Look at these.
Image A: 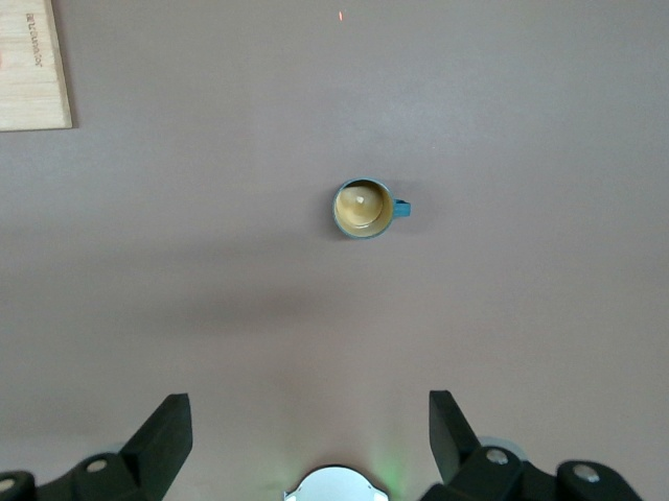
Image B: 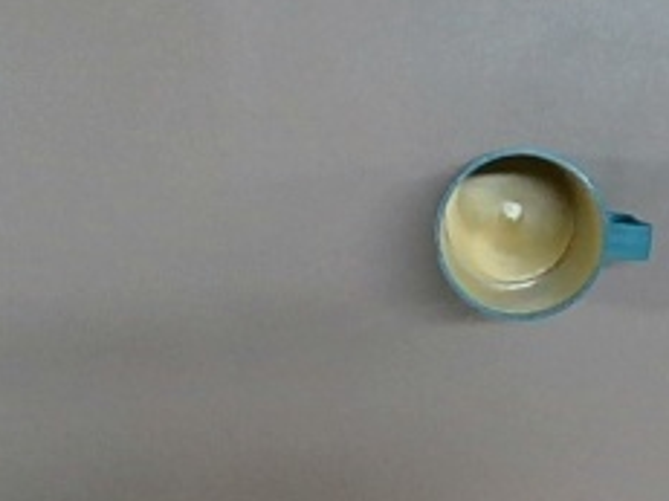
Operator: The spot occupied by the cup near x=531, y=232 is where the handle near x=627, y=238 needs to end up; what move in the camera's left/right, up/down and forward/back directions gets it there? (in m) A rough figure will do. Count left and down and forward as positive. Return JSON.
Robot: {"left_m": 0.05, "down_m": -0.01, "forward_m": 0.02}
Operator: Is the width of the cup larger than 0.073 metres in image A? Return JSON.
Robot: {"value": true}
